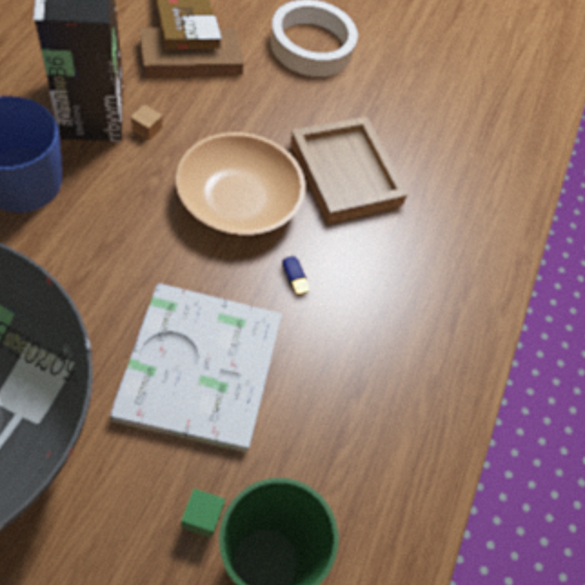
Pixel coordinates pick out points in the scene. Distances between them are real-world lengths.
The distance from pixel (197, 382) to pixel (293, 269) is 14 cm.
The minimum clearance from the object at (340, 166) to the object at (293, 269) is 5 cm.
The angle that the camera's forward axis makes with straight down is 31 deg.
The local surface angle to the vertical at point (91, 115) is 0 deg.
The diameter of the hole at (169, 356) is 5 cm.
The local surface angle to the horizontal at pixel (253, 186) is 1 deg.
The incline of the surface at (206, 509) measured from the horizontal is 0 deg.
